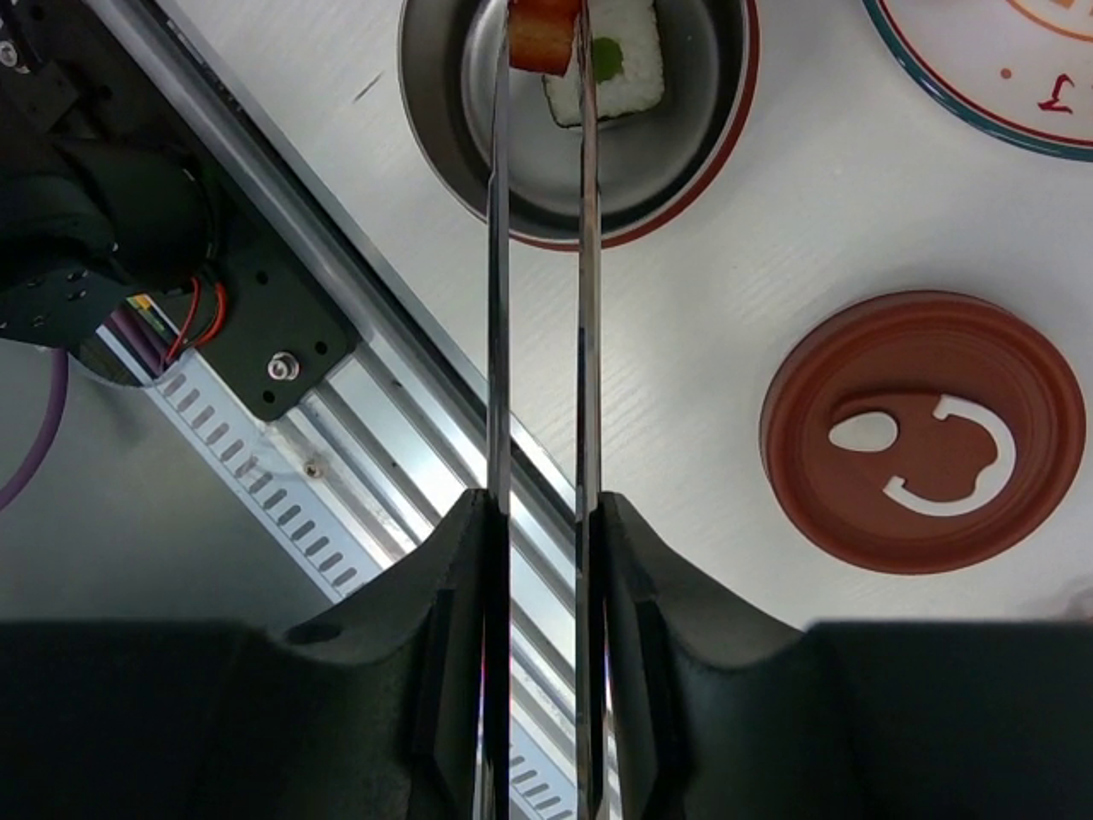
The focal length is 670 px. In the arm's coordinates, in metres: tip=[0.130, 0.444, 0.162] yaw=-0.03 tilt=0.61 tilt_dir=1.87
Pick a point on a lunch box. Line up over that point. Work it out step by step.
Lunch box: pixel (923, 496)
Where the gripper would land: (625, 364)
Error right in the picture ≈ 0.120 m
Error up in the picture ≈ -0.045 m
Picture right, in the arm's axes = (cos(yaw), sin(yaw)) = (cos(-0.03), sin(-0.03)) = (1.000, -0.030)
Picture up, in the arm's axes = (-sin(yaw), cos(yaw)) = (0.030, 1.000)
Move = error right * picture right + error up * picture up = 0.120 * (1.000, -0.030) + (-0.045) * (0.030, 1.000) = (0.119, -0.049) m
Goal = tip + move = (0.130, 0.444) + (0.119, -0.049) = (0.249, 0.395) m
Distance to move = sqrt(0.119^2 + (-0.049)^2) = 0.129 m
Lined up to begin with (within 0.02 m)? 0.129 >= 0.02, so no
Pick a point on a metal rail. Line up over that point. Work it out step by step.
Metal rail: pixel (391, 410)
Where the gripper would land: (625, 364)
Error right in the picture ≈ -0.110 m
Error up in the picture ≈ -0.027 m
Picture right, in the arm's axes = (cos(yaw), sin(yaw)) = (cos(-0.03), sin(-0.03)) = (1.000, -0.030)
Picture up, in the arm's axes = (-sin(yaw), cos(yaw)) = (0.030, 1.000)
Move = error right * picture right + error up * picture up = -0.110 * (1.000, -0.030) + (-0.027) * (0.030, 1.000) = (-0.111, -0.024) m
Goal = tip + move = (0.130, 0.444) + (-0.111, -0.024) = (0.019, 0.420) m
Distance to move = sqrt((-0.111)^2 + (-0.024)^2) = 0.114 m
Lined up to begin with (within 0.02 m)? 0.114 >= 0.02, so no
